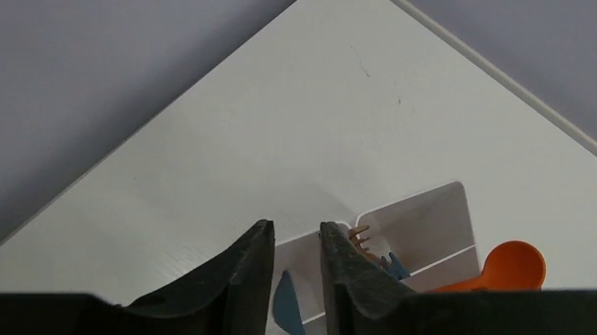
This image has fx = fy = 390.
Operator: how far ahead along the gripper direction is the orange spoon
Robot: 1.7 inches.
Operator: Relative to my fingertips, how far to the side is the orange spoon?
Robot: 5.8 inches to the right.
